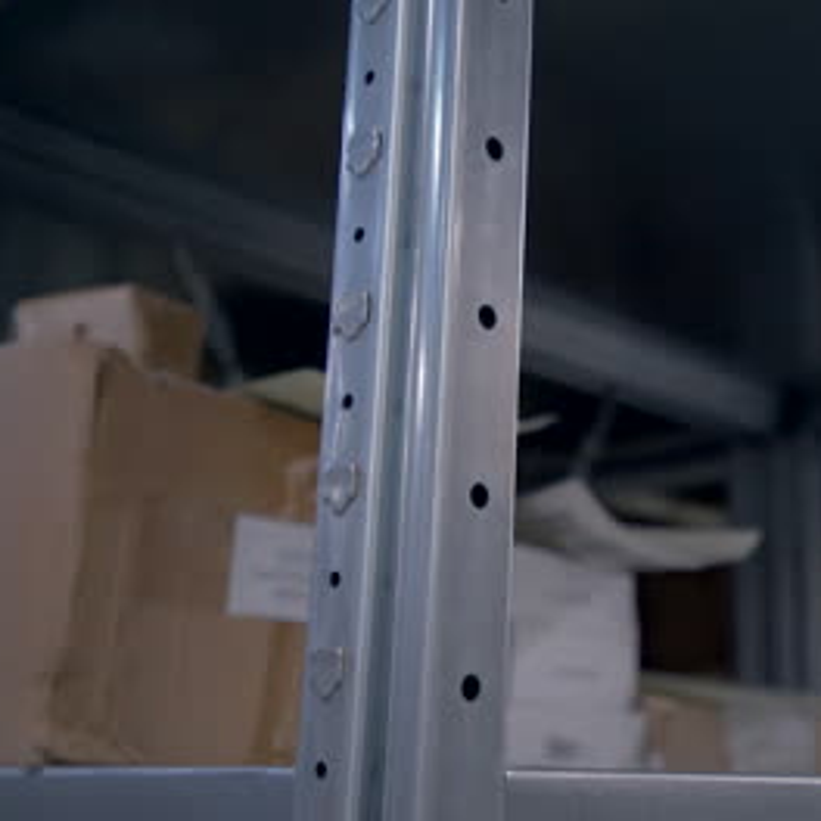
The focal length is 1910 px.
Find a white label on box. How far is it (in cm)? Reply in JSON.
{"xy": [269, 570], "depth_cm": 144.4}
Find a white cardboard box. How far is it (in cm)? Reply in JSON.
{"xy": [570, 632], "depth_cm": 175.1}
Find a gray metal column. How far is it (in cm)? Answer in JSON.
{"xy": [785, 567], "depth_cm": 224.1}
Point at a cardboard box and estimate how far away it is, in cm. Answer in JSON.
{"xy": [751, 729], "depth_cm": 195.9}
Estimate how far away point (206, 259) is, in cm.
183.5
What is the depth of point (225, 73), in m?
1.604
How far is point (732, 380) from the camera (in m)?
2.247
